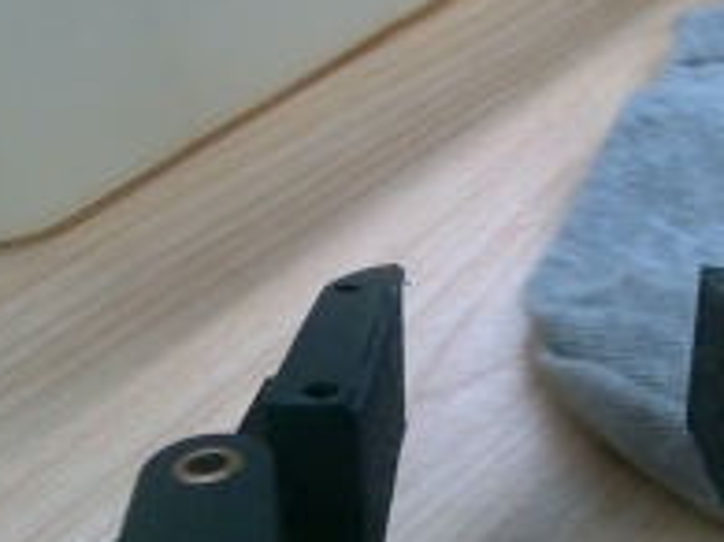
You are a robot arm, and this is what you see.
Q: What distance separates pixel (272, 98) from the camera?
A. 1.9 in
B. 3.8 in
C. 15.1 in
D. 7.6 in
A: D.
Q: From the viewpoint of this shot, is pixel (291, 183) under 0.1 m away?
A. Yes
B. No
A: B.
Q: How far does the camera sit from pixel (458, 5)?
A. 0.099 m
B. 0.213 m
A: B.
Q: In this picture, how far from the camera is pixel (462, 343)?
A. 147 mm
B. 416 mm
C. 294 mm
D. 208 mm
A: A.
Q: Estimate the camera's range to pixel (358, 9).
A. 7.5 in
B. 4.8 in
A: A.
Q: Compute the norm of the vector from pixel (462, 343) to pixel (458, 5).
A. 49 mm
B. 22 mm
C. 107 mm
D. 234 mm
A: C.
